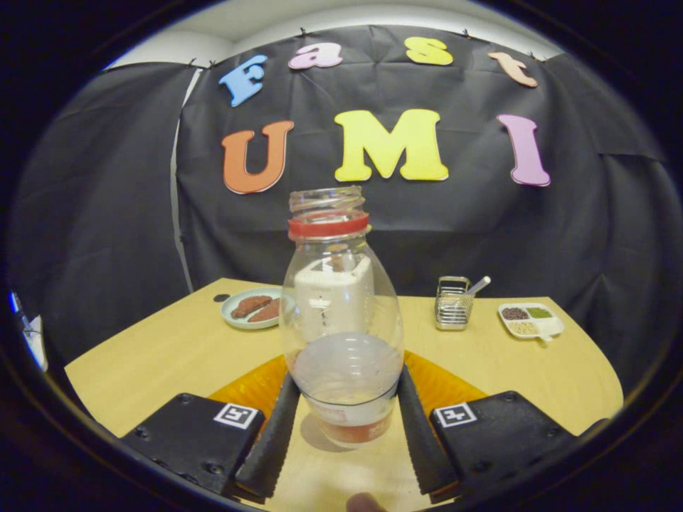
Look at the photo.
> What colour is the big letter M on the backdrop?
The letter M is yellow.
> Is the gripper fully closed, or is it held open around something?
It is held partly open around a clear bottle.
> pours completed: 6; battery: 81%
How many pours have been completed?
6 pours have been completed.
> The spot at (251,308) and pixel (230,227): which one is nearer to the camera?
the spot at (251,308)
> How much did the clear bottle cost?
Can't tell from the photo.
